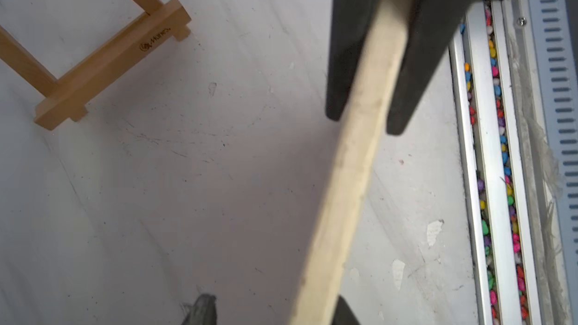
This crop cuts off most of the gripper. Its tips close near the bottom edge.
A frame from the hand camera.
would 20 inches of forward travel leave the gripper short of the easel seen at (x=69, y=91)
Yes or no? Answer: No.
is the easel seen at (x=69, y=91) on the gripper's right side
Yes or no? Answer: No.
